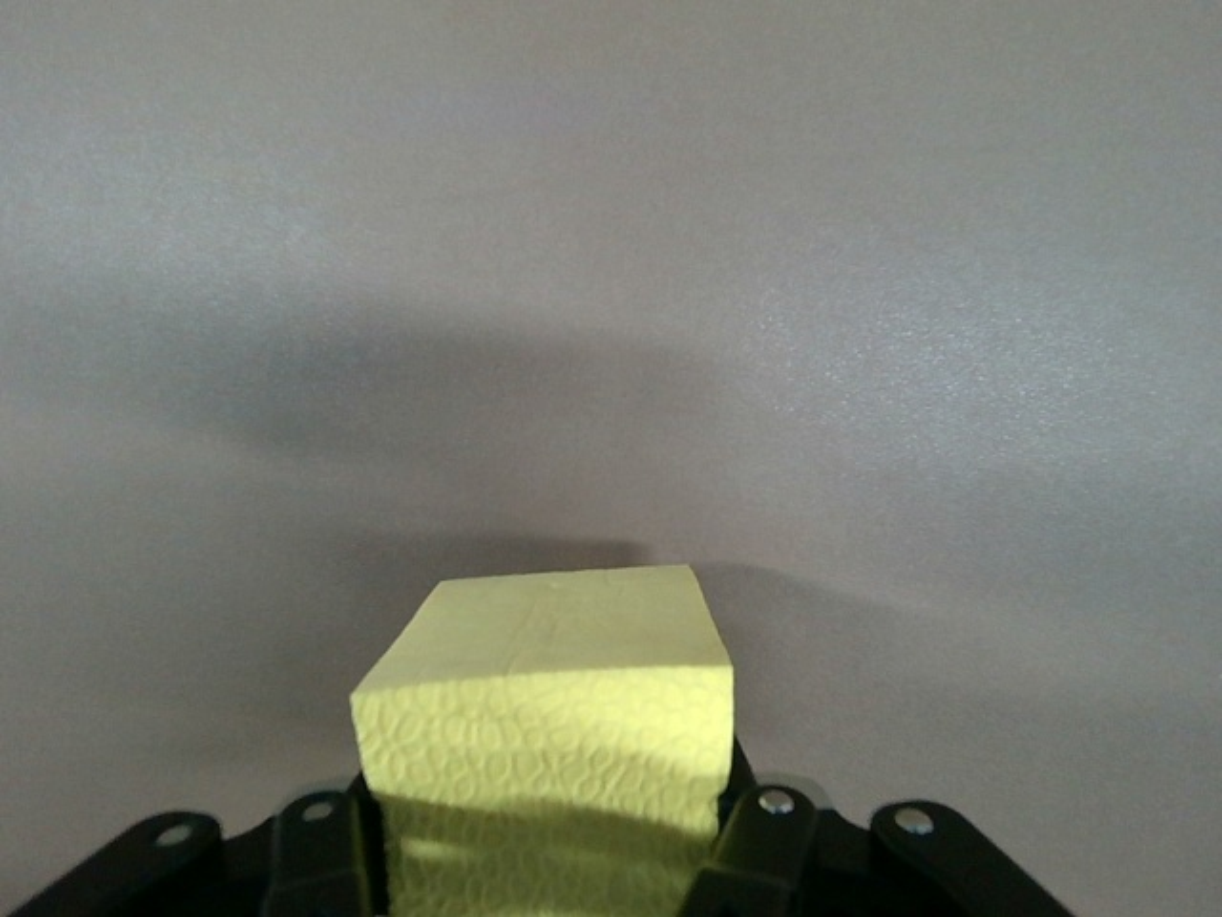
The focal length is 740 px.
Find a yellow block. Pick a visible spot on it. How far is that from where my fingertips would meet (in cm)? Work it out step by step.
Where the fingertips would meet: pixel (566, 730), depth ≈ 16.4 cm
Yellow block: pixel (545, 717), depth ≈ 11.7 cm
Forward = object depth − fingertip depth = 11.7 − 16.4 = -4.7 cm
Right of the fingertips ≈ 0.0 cm
Down from the fingertips ≈ -1.9 cm
Straight-line distance = √(forward² + right² + down²) = √((-4.7)² + 0.0² + (-1.9)²) = 5.1 cm
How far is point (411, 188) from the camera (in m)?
0.192
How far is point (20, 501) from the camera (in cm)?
20.9
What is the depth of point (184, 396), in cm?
20.2
